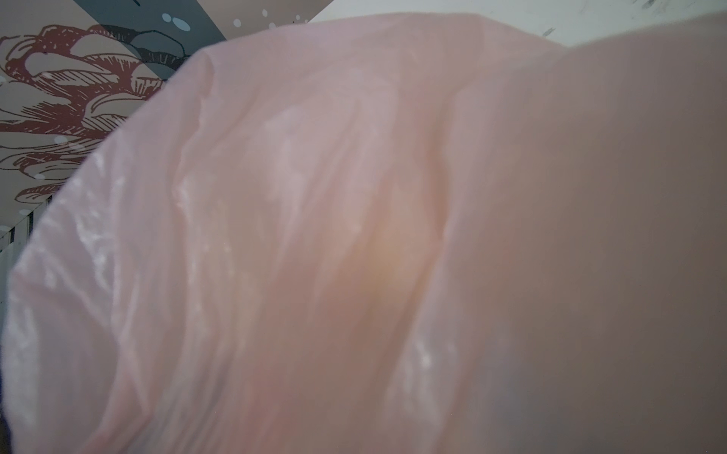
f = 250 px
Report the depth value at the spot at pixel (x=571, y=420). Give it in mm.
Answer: Approx. 96mm.
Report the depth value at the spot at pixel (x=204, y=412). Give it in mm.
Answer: Approx. 74mm.
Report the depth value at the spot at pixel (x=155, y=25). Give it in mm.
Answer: Approx. 268mm.
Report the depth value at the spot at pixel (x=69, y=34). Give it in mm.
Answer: Approx. 240mm.
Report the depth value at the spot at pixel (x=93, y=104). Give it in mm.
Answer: Approx. 281mm.
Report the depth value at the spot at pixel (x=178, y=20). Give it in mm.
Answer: Approx. 275mm.
